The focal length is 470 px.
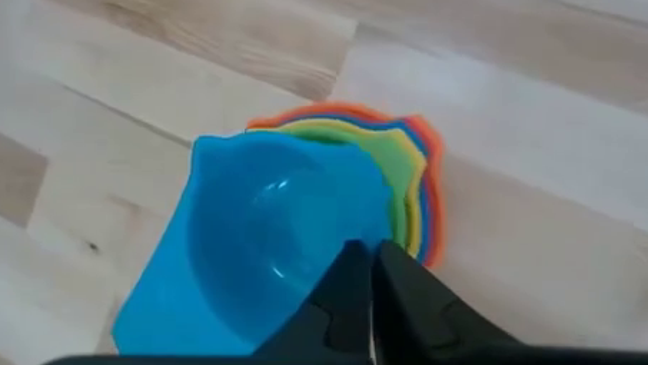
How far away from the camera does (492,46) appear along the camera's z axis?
0.207 meters

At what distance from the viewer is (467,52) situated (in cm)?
21.0

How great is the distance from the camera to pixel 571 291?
198mm

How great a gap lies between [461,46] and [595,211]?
9.1 cm

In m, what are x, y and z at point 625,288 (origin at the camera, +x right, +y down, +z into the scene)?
(0.125, 0.044, 0.193)

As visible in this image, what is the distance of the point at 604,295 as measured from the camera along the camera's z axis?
19.5 centimetres

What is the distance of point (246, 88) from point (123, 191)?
0.091 metres

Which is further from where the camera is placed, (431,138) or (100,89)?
(100,89)

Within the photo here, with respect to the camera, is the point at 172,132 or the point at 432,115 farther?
the point at 172,132

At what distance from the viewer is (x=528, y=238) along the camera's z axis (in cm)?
20.2

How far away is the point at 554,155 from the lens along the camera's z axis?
20.0 cm

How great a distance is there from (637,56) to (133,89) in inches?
9.57

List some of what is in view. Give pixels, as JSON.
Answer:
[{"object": "light blue measuring cup", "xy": [256, 259]}]

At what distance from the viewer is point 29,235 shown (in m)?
0.272

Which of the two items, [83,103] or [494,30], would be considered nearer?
[494,30]

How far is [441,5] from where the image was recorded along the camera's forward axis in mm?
213

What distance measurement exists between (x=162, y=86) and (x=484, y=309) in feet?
0.646

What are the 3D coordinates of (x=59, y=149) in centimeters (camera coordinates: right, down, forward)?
(-15.5, -1.9, 26.7)
